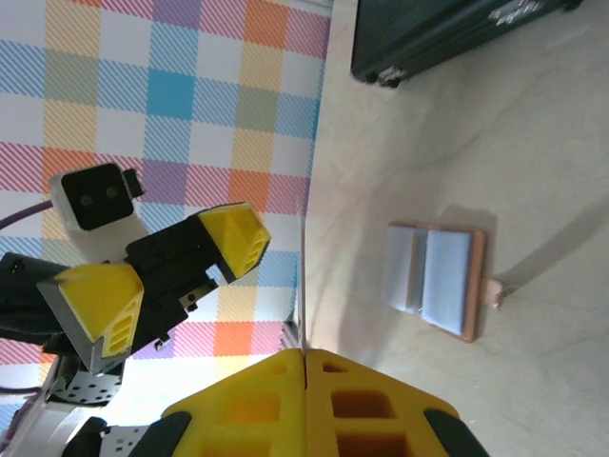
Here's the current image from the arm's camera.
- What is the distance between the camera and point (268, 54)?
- 78.0 centimeters.
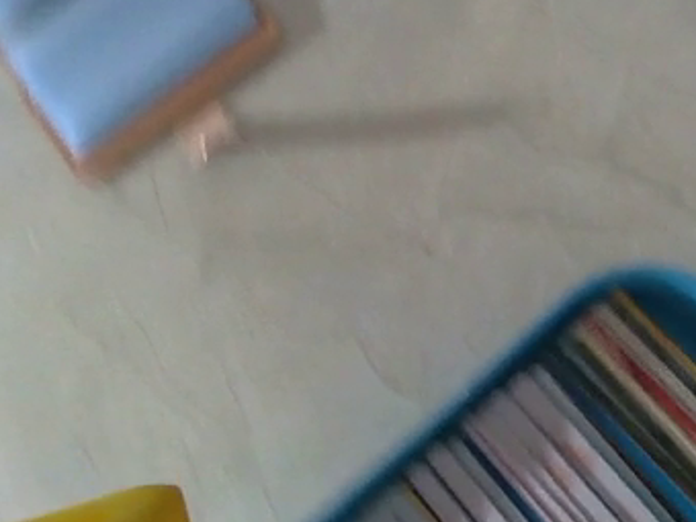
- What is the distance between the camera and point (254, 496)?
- 30.0 centimeters.
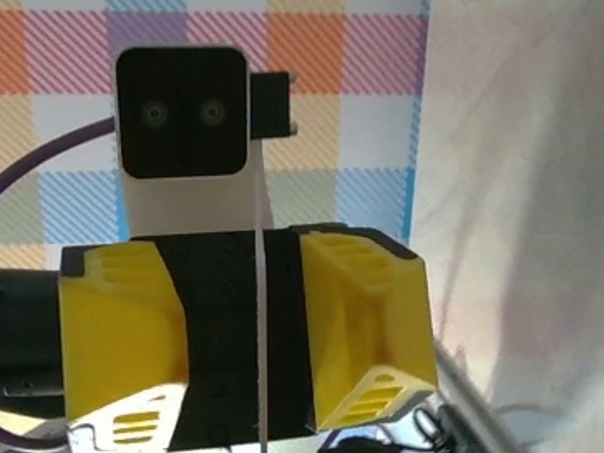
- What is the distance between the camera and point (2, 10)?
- 67.8 centimeters.
